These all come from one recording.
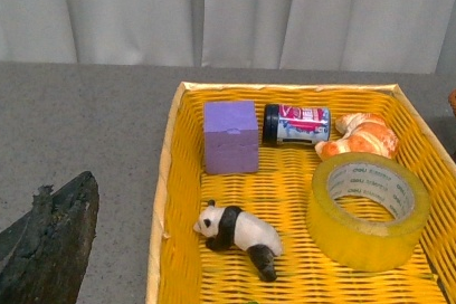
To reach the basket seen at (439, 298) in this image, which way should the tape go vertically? down
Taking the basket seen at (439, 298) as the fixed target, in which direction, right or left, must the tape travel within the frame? right
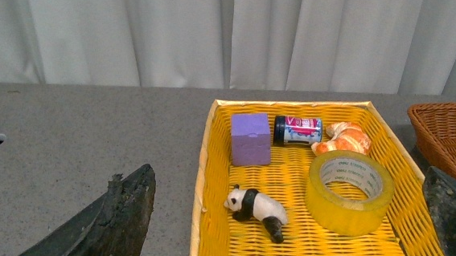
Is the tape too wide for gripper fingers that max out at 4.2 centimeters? yep
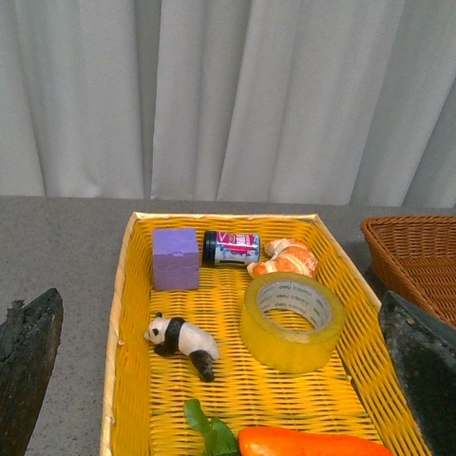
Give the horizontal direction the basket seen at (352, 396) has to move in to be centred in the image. left
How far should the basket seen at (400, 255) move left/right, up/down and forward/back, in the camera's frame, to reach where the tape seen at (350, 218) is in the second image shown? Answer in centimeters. 6.0 to the left, 4.6 up, 0.1 forward
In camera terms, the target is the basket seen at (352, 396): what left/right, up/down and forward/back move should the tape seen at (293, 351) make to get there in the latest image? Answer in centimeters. 6.0 to the right, 4.6 down, 0.1 back
